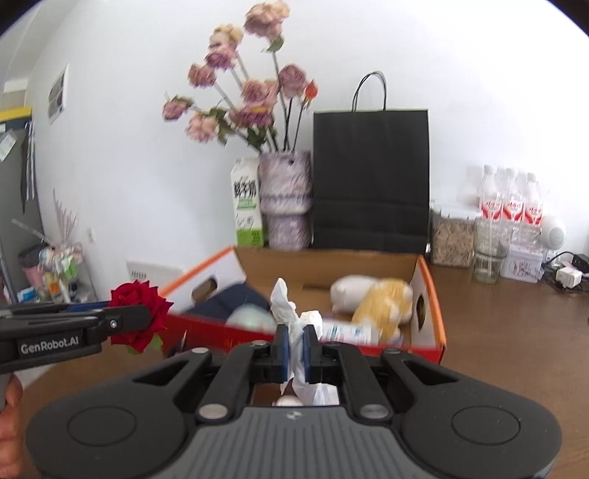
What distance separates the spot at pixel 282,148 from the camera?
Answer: Estimated at 59.3 centimetres.
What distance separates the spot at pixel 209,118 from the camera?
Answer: Estimated at 51.3 centimetres.
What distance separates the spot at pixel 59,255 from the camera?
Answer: Estimated at 113.0 centimetres.
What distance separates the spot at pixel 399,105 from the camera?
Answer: Estimated at 52.7 centimetres.
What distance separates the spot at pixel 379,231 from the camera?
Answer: Estimated at 55.5 centimetres.
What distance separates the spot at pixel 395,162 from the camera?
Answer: Estimated at 49.2 centimetres.
